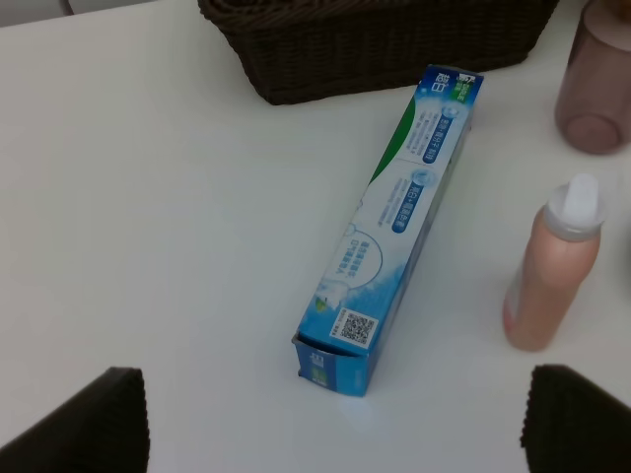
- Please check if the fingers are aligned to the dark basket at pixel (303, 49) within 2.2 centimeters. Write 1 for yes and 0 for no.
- 0
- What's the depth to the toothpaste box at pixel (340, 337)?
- 31.1 centimeters
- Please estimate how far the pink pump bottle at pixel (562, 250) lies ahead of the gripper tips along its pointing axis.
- 16.5 centimeters
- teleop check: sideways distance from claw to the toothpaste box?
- 0.7 centimeters right
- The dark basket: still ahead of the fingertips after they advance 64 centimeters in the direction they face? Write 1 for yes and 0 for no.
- 0
